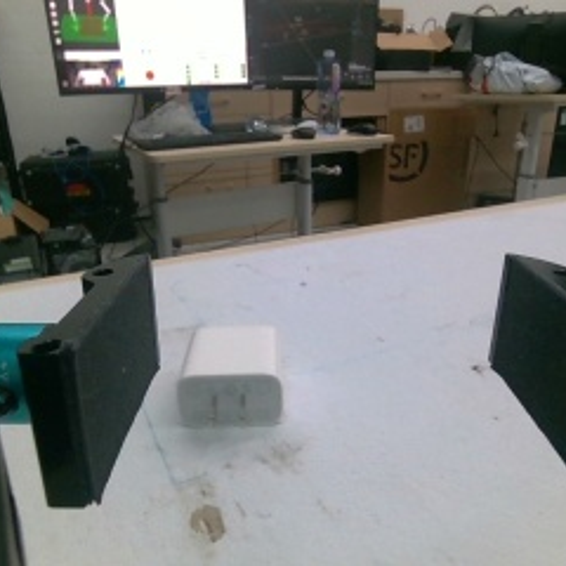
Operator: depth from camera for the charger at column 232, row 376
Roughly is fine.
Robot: Around 22 cm.
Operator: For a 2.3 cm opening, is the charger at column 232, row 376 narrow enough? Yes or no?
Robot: No.
